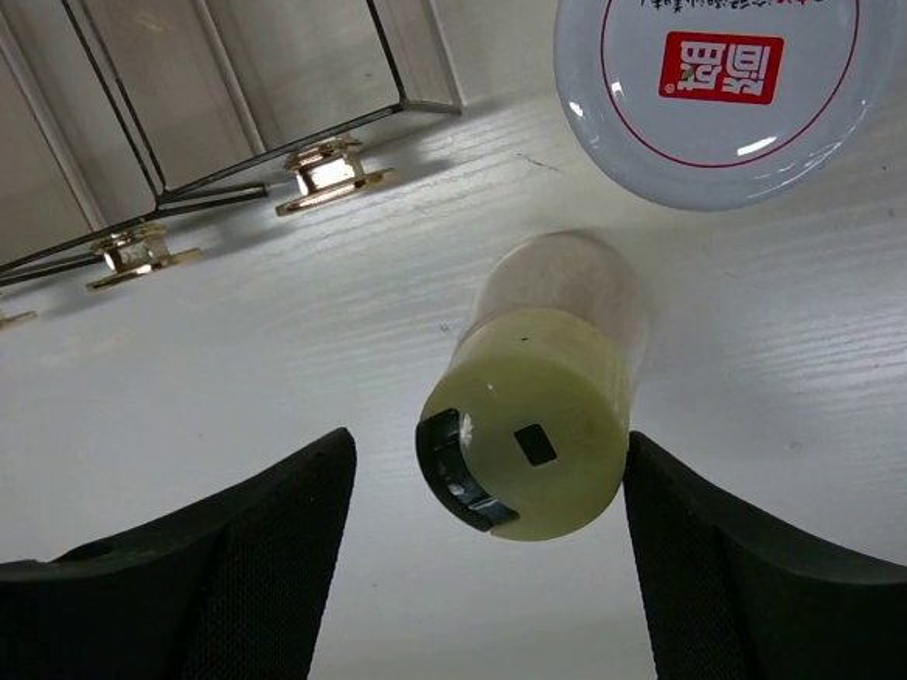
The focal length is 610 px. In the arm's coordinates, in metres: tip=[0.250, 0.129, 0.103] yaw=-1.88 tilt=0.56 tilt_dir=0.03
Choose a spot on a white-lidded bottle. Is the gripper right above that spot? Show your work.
White-lidded bottle: pixel (522, 430)
Spot straight below the gripper: (486, 443)
Gap right in the image ≈ 0.012 m
Gap up in the image ≈ 0.012 m
Image right, in the arm's axes = (cos(yaw), sin(yaw)) = (cos(-1.88), sin(-1.88)) = (-0.304, -0.953)
Image up, in the arm's axes = (-sin(yaw), cos(yaw)) = (0.953, -0.304)
Move = gap right × image right + gap up × image up = 0.012 × (-0.304, -0.953) + 0.012 × (0.953, -0.304) = (0.008, -0.015) m
New position = tip + move = (0.250, 0.129) + (0.008, -0.015) = (0.258, 0.114) m
Distance to move = √(0.008² + (-0.015)²) = 0.017 m
Lined up (within 0.02 m)? 0.017 < 0.02, so yes
